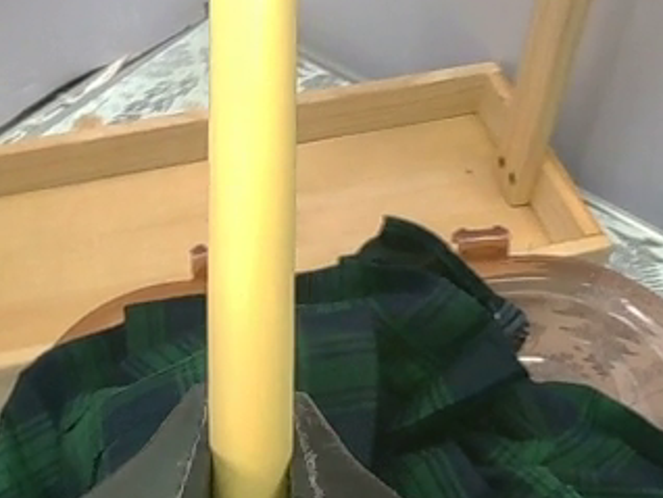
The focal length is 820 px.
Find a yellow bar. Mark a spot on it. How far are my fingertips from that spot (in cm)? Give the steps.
Where the fingertips would meet: at (251, 408), depth: about 14.9 cm
Yellow bar: at (251, 115), depth: about 10.3 cm
Ahead = object depth - fingertip depth = 10.3 - 14.9 = -4.6 cm
Right of the fingertips: about 0.0 cm
Down from the fingertips: about -4.2 cm
Distance = sqrt(ahead^2 + right^2 + down^2) = sqrt((-4.6)^2 + 0.0^2 + (-4.2)^2) = 6.2 cm
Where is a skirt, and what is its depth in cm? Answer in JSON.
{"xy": [443, 407], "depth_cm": 39.7}
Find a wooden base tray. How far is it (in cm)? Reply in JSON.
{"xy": [111, 219], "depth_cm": 71.2}
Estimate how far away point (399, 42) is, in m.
0.818
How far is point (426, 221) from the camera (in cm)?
70.4
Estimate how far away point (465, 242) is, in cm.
53.4
